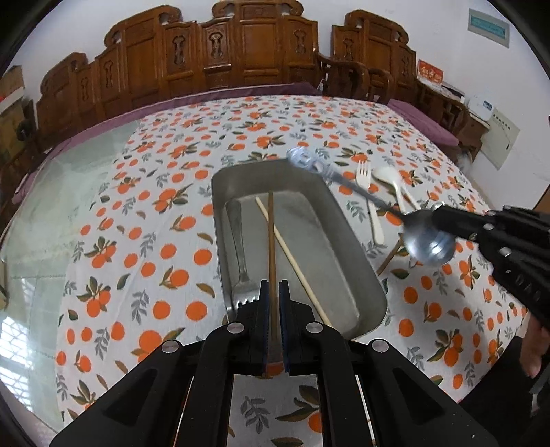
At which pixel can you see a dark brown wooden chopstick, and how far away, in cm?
(271,248), 22.9 cm

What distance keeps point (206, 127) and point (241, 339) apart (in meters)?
0.465

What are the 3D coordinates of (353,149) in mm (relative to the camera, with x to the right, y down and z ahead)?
(157, -169, 376)

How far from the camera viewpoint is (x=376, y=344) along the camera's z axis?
62mm

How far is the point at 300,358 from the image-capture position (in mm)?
63

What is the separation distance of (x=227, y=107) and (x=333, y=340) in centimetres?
59.7

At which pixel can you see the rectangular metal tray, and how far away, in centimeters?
(347,227), 19.3 centimeters

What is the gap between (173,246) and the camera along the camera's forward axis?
0.764 feet

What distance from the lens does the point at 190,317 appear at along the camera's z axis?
18.5cm

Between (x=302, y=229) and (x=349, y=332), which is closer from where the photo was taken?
(x=349, y=332)

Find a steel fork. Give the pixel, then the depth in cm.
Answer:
(241,254), 22.7 cm

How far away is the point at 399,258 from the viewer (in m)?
0.231

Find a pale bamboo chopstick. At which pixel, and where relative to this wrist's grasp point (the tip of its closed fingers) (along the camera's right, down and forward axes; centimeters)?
(292, 259), offset (1.9, -0.8, 9.6)

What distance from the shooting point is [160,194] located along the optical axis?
0.938ft

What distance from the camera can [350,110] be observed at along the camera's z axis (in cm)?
52.1

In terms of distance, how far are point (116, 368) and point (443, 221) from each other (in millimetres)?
328

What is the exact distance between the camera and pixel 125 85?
799 millimetres

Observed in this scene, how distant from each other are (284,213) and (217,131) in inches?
10.63

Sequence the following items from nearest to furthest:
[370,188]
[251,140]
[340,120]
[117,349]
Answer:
1. [117,349]
2. [370,188]
3. [251,140]
4. [340,120]

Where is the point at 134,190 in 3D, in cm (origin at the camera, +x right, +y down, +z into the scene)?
(-23.4, -7.2, 29.3)

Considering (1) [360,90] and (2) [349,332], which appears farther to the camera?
(1) [360,90]
